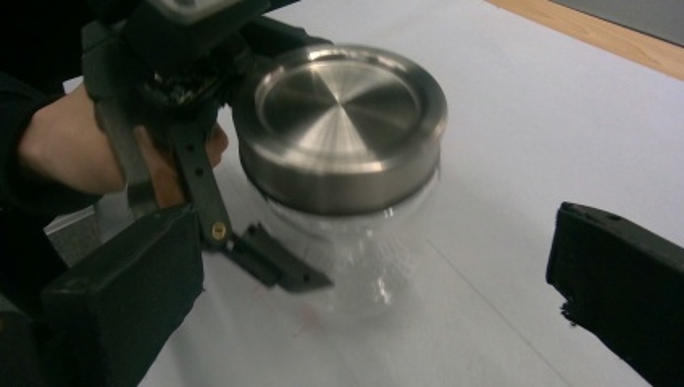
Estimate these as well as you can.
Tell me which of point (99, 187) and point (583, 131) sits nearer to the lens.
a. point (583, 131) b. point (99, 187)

b. point (99, 187)

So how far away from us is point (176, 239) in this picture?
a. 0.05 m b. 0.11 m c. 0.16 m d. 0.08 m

d. 0.08 m

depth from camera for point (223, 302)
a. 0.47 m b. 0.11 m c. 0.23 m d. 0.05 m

c. 0.23 m

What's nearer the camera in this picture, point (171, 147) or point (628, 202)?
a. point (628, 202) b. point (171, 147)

b. point (171, 147)

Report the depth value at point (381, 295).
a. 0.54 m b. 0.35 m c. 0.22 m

c. 0.22 m

